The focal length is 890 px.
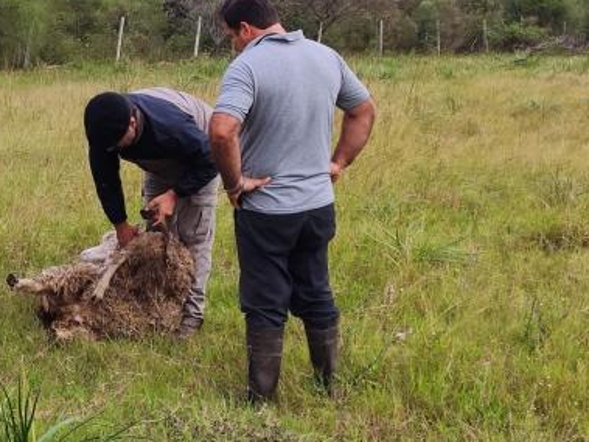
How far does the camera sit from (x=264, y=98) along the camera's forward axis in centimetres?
338

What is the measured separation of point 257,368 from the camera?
11.9 feet

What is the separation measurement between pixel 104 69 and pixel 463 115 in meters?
11.6

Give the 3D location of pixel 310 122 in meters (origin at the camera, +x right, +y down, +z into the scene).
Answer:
(0.05, -0.38, 3.44)

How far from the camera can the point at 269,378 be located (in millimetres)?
3647

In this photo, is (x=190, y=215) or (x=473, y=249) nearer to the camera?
(x=190, y=215)

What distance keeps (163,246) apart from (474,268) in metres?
2.12

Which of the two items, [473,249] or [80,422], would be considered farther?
[473,249]

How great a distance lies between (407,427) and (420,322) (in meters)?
1.08

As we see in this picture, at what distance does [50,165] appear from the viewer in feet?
25.8

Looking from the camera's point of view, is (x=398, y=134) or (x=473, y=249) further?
(x=398, y=134)

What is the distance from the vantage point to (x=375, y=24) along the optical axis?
30.1 metres

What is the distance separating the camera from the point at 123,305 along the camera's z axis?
4.35 metres

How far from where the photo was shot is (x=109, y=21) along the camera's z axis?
25.3 m

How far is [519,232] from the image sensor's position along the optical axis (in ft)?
20.9

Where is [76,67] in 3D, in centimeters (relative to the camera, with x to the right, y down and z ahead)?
(-524, -370, 2082)

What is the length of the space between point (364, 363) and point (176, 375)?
32.8 inches

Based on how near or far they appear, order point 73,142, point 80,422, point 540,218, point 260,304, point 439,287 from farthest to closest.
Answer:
point 73,142
point 540,218
point 439,287
point 260,304
point 80,422

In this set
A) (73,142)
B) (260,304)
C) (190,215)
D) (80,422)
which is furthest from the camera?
(73,142)

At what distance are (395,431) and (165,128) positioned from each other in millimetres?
1533

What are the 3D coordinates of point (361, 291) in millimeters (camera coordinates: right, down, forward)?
(352, 387, 5088)

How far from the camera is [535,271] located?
5609mm

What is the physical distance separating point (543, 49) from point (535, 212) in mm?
22831
